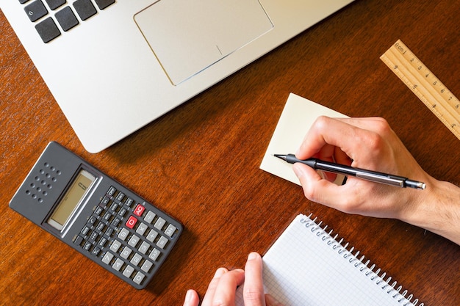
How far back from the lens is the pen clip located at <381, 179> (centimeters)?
53.9 centimeters
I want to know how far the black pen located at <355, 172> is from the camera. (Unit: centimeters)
55.1 centimeters
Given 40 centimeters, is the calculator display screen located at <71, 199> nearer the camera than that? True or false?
false
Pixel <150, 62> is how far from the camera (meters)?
0.584 meters
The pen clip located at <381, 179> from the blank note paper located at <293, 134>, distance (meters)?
0.106 meters
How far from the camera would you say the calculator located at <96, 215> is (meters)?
0.605 meters
